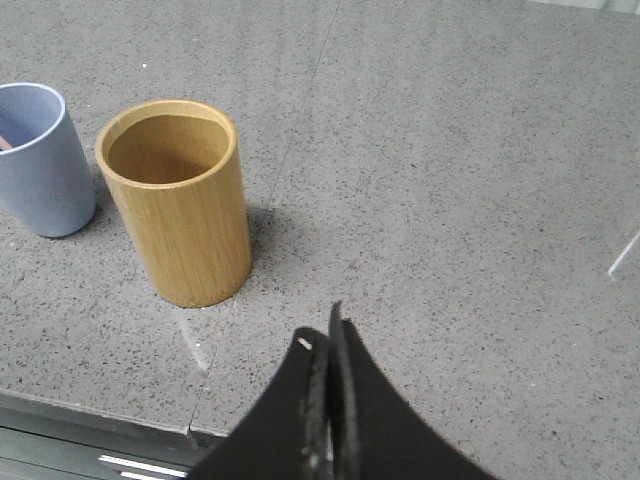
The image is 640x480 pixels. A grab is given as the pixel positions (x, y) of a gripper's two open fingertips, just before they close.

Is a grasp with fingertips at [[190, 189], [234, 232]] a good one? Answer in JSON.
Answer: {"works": true}

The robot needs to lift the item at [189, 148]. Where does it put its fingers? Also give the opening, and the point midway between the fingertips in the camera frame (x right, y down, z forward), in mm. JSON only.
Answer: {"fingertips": [[109, 208], [248, 164]], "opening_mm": 90, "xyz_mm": [-85, -27, 312]}

